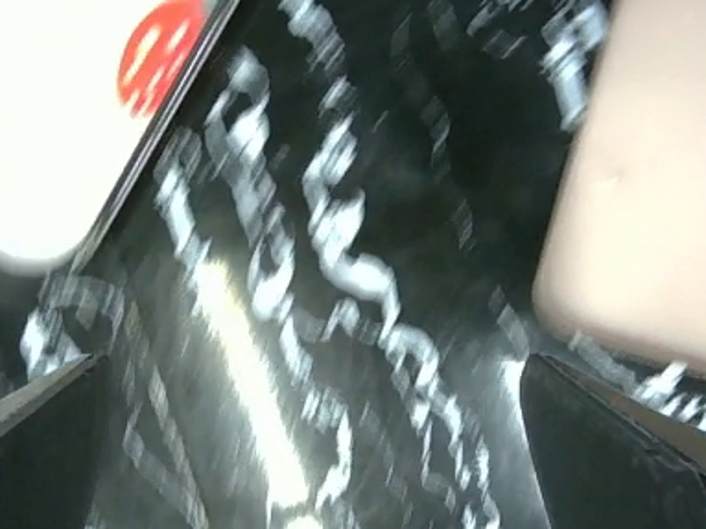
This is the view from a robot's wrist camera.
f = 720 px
What distance is the spot at pixel (432,181) from the camera at? Answer: 13.1 inches.
How far does the camera sit from the spot at pixel (686,299)? Answer: 12.6 inches.
Find the real distance, not the image one, between the spot at pixel (376,236) and the spot at pixel (432,181). Answer: 1.4 inches.
What's the camera depth reading for the spot at pixel (251,340)? Answer: 14.0 inches.
How far away from the viewer does the spot at pixel (651,264) sit? Answer: 12.6 inches.
So how far is the spot at pixel (686,299) from the spot at pixel (251,340)? Answer: 7.9 inches.
At what distance from the camera does the spot at pixel (588,117) appear? Answer: 12.5 inches.
